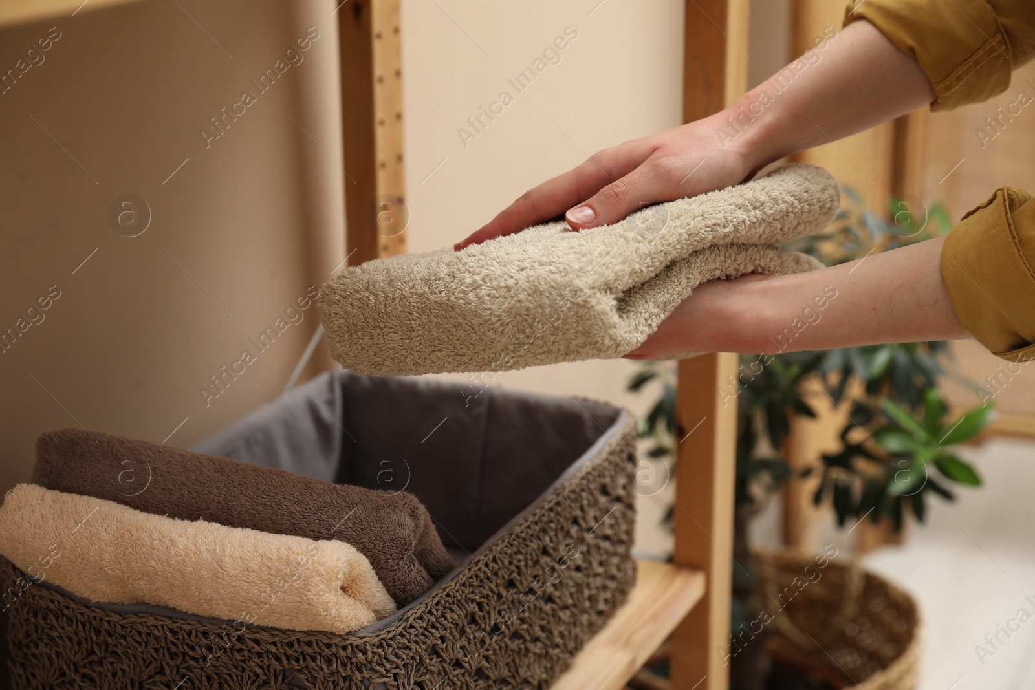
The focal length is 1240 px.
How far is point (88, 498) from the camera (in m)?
0.72
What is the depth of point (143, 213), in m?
0.82
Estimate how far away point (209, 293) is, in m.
0.89
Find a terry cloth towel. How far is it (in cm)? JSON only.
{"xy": [568, 280], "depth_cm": 64.8}
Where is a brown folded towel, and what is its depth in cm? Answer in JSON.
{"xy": [250, 501], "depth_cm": 71.8}
